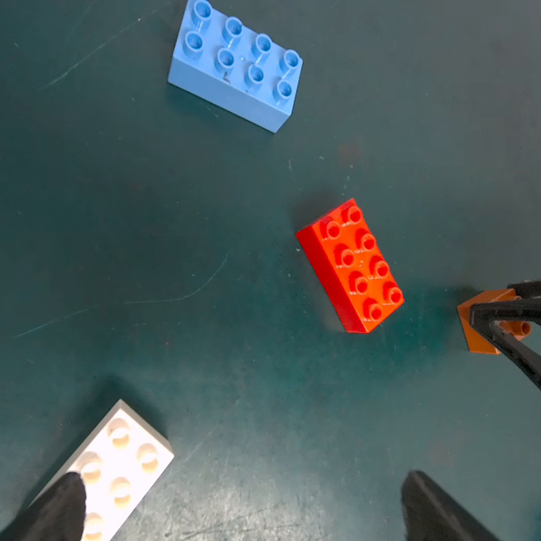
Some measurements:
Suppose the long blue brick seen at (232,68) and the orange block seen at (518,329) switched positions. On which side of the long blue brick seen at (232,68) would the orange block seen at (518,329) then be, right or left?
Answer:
left
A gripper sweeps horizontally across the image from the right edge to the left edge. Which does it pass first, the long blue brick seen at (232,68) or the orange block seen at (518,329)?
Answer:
the orange block
